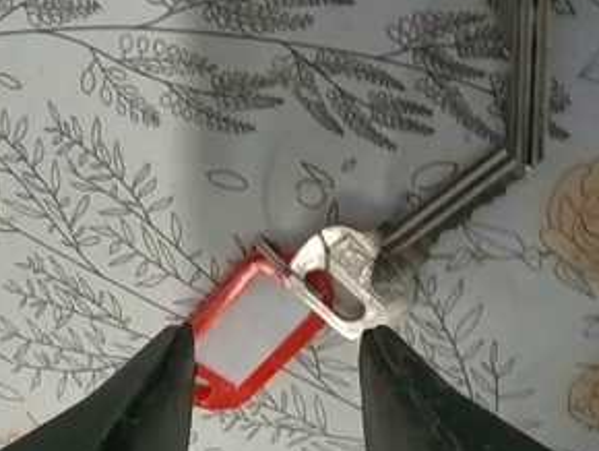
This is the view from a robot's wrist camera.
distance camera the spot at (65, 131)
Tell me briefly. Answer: From where the picture was taken, the spot at (65, 131) is about 15.9 cm away.
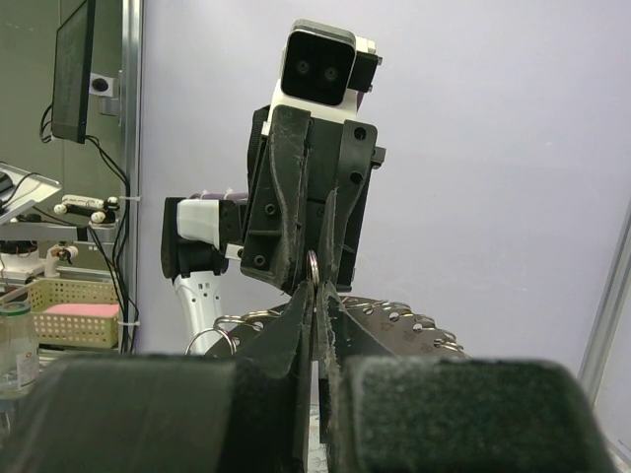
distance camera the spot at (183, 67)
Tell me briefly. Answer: From where the picture was taken, the spot at (183, 67) is about 70.4 cm away.
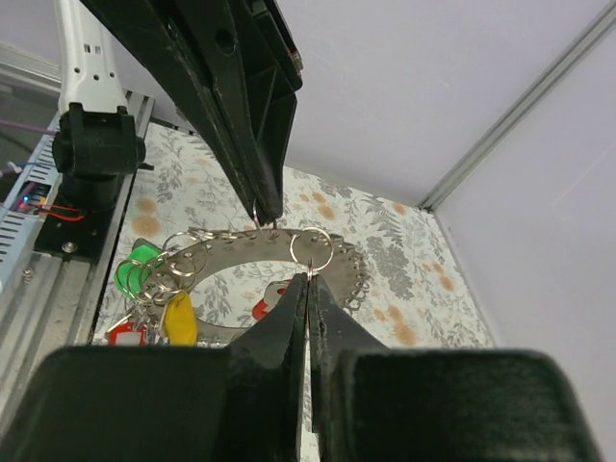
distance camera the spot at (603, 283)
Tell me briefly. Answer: From where the picture was taken, the spot at (603, 283) is about 62.8 cm away.
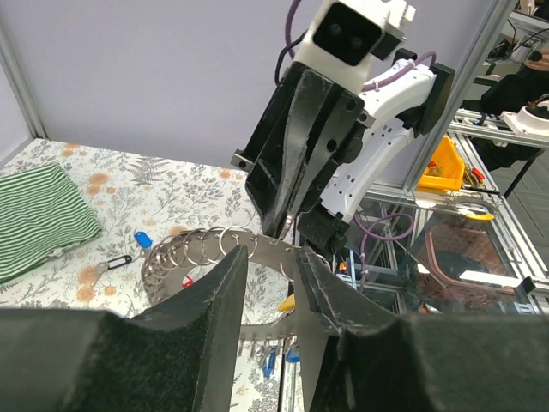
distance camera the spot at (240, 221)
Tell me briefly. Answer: From where the picture was taken, the spot at (240, 221) is about 75.3 cm away.
